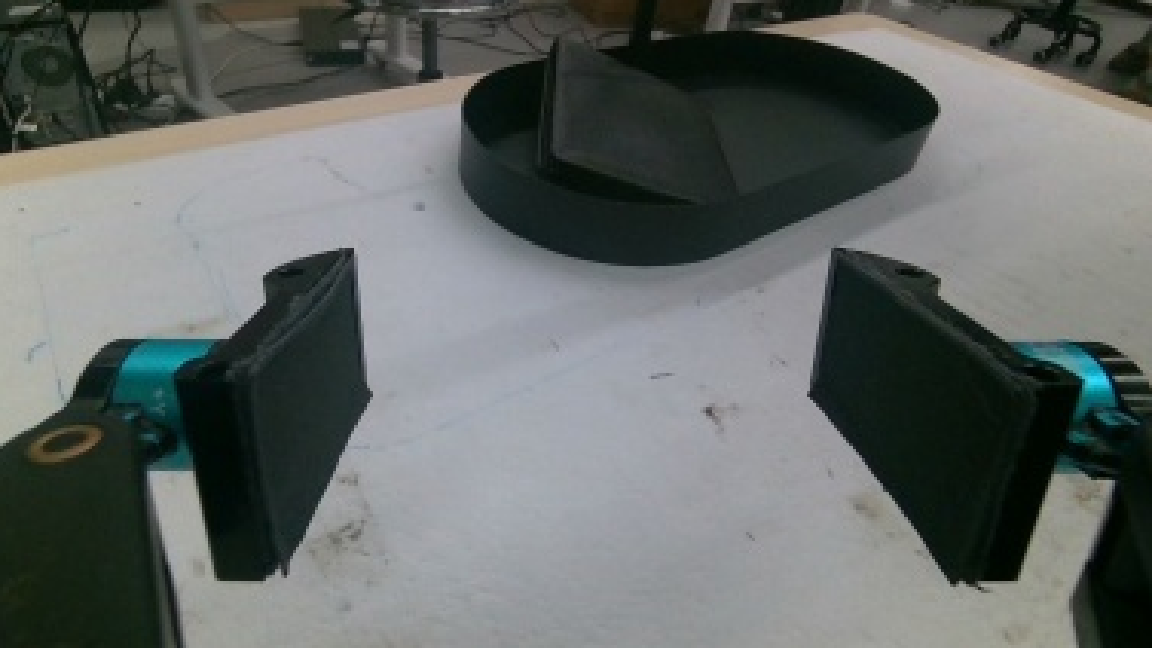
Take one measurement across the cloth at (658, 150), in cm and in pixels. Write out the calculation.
True size ~ 10.0 cm
Opposite edges: (547, 100), (736, 185)
Size in the image = sqrt((736 - 547)**2 + (185 - 100)**2) = 207 px
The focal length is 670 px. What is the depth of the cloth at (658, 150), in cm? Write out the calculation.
Distance = focal length * true size / size in the image = 670 * 10.0 / 207 = 32.4 cm
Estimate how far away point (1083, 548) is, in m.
0.19
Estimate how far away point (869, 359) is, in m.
0.09
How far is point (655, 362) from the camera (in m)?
0.23
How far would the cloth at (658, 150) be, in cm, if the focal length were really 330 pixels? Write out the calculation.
Distance = focal length * true size / size in the image = 330 * 10.0 / 207 = 15.9 cm
